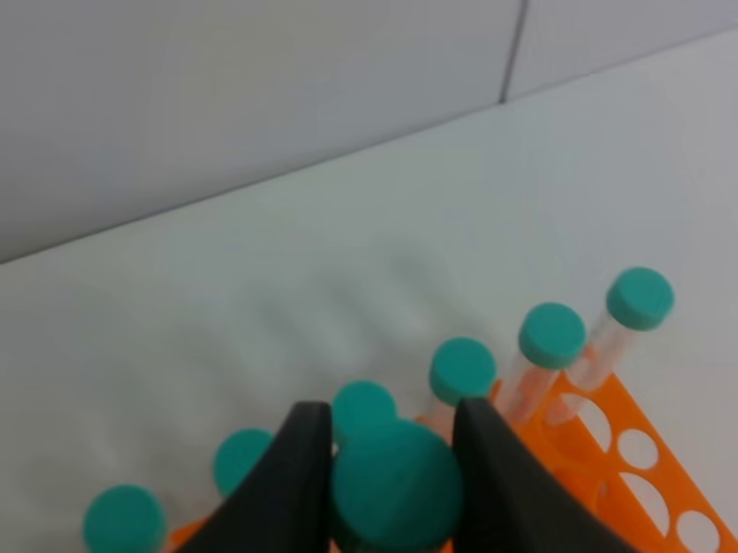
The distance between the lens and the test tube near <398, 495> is 0.100 metres.
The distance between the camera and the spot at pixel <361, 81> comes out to 0.388 metres.
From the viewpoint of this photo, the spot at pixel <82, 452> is 0.327 metres away.
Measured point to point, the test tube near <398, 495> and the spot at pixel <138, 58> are 0.272 metres apart.
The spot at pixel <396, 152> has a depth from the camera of 0.449 metres.
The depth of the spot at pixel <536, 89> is 0.476 metres.
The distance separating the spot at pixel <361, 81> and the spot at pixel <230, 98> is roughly 0.076 metres.
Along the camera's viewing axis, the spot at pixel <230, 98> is 0.355 metres out.
